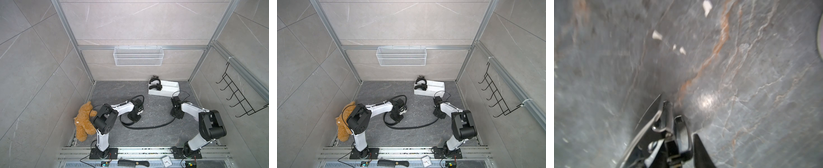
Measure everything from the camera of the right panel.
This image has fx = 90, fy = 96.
The side of the gripper that the buckle at (669,123) is on is the left.
To point straight at the buckle at (669,123), the robot's hand shifts in its camera picture up.
